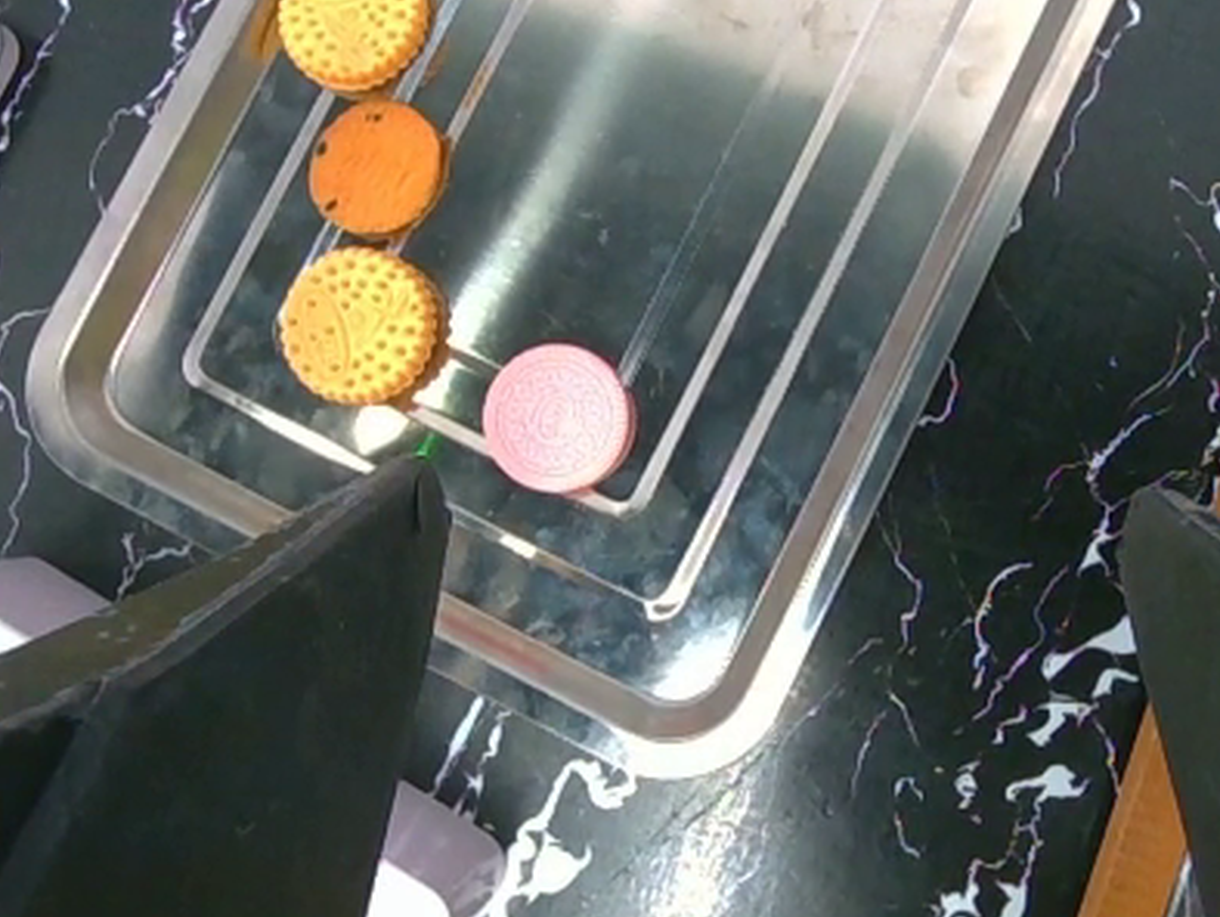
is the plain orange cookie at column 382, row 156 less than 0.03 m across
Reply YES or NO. NO
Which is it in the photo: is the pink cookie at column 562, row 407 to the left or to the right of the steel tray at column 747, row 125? Left
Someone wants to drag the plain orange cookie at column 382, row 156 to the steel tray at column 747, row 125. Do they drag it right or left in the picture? Right
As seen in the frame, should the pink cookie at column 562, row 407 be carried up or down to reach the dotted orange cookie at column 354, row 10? Up
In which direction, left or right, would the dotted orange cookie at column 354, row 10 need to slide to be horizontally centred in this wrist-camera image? Right
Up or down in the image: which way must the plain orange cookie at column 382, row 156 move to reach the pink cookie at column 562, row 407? Down
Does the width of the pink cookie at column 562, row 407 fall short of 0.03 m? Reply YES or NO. NO
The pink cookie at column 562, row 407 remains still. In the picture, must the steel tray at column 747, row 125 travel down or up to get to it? Down
